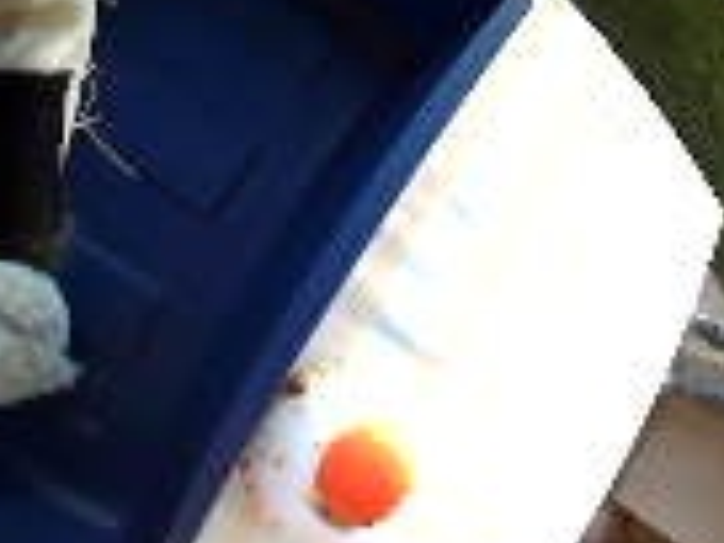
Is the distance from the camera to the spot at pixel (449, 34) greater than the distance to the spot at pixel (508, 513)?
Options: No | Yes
No
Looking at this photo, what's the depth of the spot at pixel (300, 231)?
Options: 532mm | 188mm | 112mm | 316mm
188mm
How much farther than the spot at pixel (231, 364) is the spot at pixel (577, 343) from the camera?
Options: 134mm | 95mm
134mm
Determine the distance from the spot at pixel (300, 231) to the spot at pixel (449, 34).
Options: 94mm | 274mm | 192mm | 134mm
134mm
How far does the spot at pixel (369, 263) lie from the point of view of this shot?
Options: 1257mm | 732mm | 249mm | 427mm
249mm
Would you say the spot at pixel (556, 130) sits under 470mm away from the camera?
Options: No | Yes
Yes
